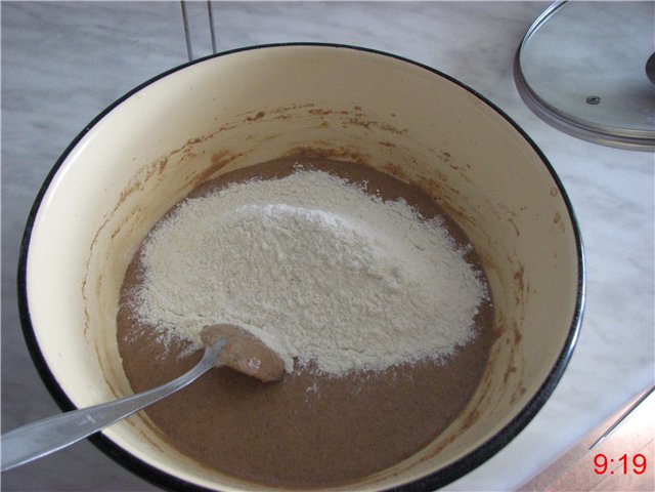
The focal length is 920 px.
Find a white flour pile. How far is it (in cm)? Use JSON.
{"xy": [311, 274], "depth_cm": 55.2}
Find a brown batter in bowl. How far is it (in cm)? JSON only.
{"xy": [305, 397], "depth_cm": 53.0}
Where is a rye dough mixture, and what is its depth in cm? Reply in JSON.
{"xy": [317, 312], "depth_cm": 54.3}
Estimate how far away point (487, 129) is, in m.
0.575
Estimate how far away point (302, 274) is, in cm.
55.2
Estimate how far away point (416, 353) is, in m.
0.542
